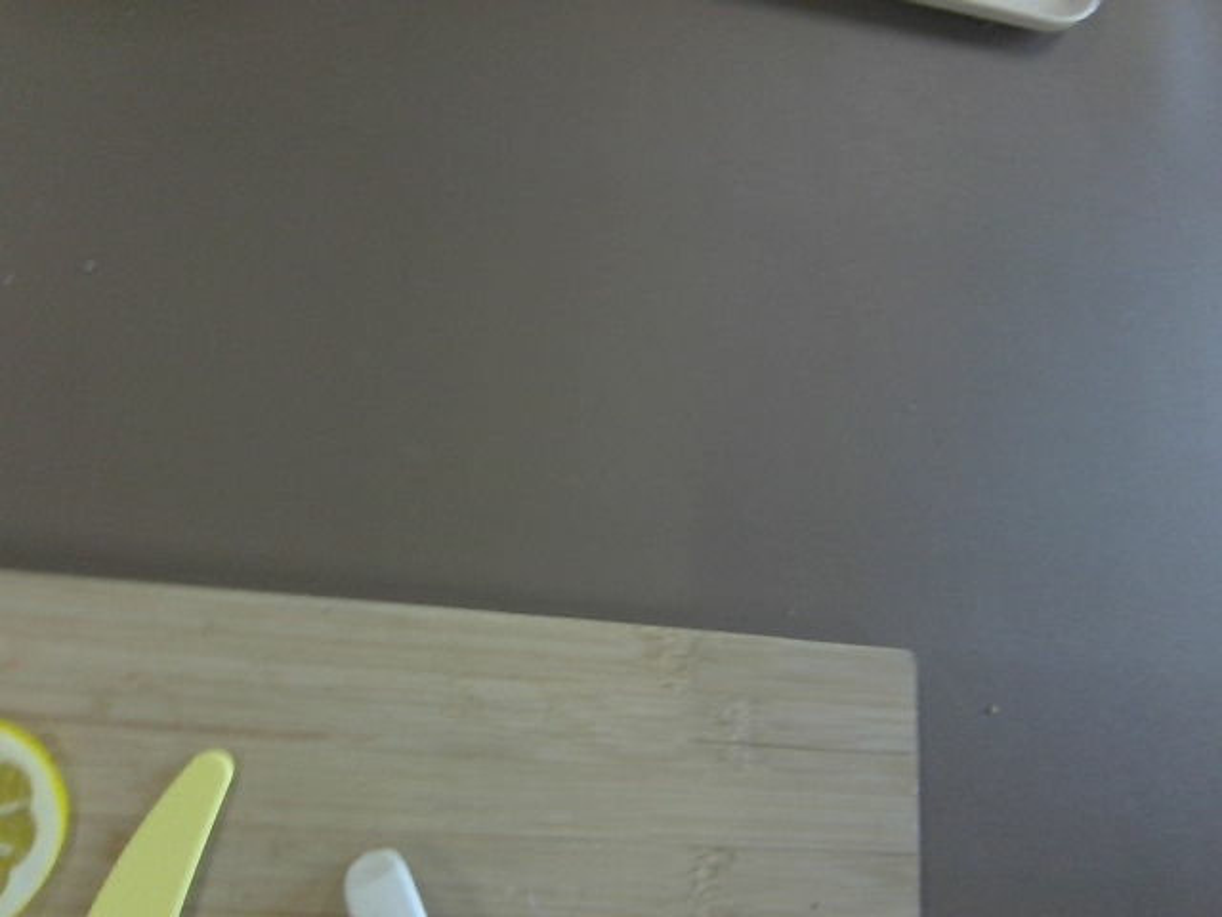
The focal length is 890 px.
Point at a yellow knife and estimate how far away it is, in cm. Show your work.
Location: (149, 877)
Edge pixels: (141, 825), (200, 857)
Size in pixels = √((200 − 141)² + (857 − 825)²) = 67 px
True size ≈ 1.7 cm
Depth = focal length × true size / size in pixels = 890 × 1.7 / 67 = 22.6 cm
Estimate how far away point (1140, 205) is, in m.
0.381
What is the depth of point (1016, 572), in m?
0.326
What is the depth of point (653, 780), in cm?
26.6
